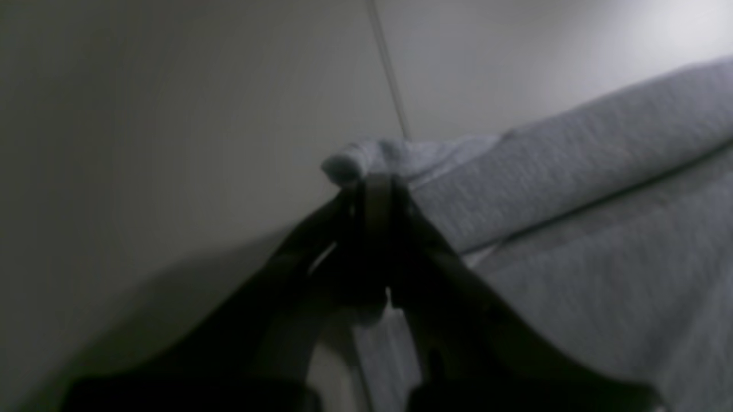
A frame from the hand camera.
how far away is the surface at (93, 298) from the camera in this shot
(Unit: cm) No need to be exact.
15 centimetres
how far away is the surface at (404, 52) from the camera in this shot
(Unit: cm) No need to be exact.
17 centimetres
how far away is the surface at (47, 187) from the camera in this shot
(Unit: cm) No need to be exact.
15 centimetres
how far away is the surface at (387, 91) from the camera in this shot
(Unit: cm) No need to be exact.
17 centimetres
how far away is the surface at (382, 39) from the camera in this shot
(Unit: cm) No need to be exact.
17 centimetres
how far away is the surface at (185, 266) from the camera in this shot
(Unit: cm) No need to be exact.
15 centimetres
